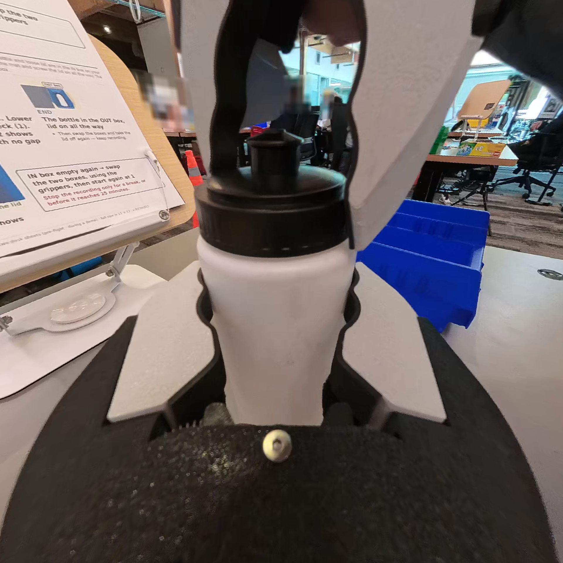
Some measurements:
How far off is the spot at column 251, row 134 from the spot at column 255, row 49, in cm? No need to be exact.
317 cm.
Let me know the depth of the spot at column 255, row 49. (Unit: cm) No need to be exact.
10 cm.
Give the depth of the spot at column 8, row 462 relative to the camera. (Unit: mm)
190 mm.
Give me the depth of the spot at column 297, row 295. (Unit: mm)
86 mm.
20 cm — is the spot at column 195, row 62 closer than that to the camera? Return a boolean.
True
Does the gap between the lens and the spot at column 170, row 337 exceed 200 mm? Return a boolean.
False
